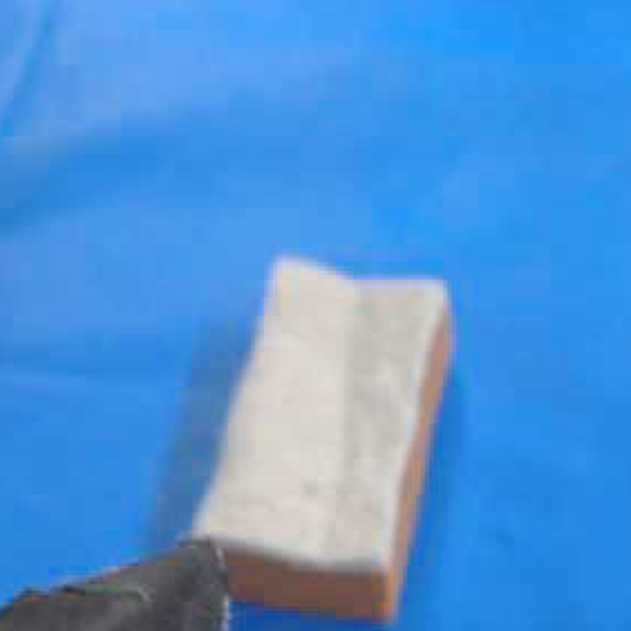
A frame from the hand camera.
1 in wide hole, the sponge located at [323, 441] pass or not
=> no
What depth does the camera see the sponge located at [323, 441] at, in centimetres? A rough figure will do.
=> 38 cm
